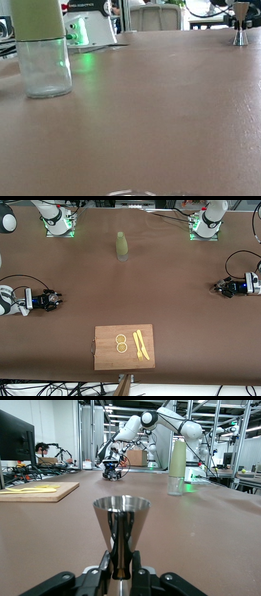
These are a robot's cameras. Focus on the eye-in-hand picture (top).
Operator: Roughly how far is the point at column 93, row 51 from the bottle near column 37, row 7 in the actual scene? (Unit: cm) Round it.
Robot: 57 cm
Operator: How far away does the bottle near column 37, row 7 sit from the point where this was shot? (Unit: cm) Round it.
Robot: 54 cm
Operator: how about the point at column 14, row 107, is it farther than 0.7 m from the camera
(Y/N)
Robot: N
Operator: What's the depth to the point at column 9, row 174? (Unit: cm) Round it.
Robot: 30 cm
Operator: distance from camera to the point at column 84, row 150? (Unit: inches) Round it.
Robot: 13 in
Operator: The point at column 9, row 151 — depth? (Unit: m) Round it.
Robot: 0.36 m
